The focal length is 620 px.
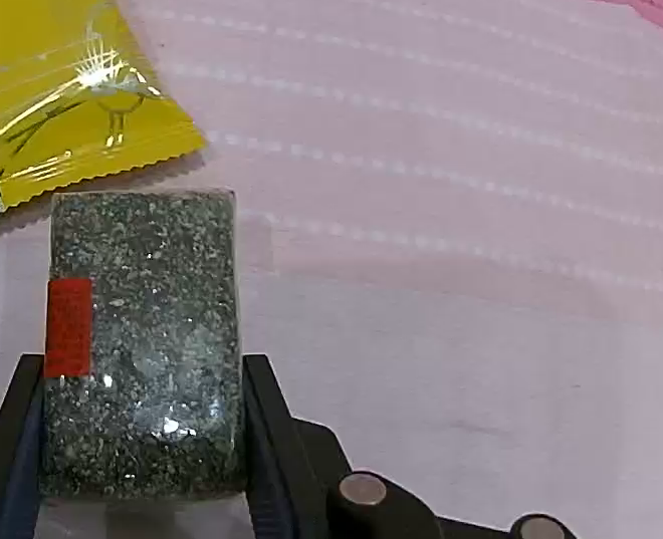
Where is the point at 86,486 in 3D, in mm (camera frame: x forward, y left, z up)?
(94, 39, -37)

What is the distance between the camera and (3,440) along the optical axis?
81mm

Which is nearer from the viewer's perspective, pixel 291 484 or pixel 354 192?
pixel 291 484

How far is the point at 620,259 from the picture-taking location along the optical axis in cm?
16.9

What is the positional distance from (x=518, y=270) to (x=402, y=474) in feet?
0.20

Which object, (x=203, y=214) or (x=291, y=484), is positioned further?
(x=203, y=214)

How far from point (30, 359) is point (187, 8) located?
0.375 feet

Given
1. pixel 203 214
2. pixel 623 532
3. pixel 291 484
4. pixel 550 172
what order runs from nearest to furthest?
pixel 291 484
pixel 203 214
pixel 623 532
pixel 550 172

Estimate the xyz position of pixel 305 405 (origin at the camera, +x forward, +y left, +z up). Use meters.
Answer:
(0.133, 0.005, -0.029)

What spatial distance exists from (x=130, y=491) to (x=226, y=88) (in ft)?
0.35

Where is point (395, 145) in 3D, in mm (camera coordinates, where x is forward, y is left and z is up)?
(163, -18, 32)

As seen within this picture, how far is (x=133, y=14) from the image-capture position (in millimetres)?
160

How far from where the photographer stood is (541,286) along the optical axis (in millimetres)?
159

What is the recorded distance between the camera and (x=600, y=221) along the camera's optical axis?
17.2cm

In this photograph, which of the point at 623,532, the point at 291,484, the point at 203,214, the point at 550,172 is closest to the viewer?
the point at 291,484

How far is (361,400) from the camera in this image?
13.6cm

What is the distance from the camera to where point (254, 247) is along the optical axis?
0.469ft

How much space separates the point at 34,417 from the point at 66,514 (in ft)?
0.11

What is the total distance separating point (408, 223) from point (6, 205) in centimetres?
9.6

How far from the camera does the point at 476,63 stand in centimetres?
18.3

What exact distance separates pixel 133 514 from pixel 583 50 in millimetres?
200

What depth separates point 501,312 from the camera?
0.502 ft
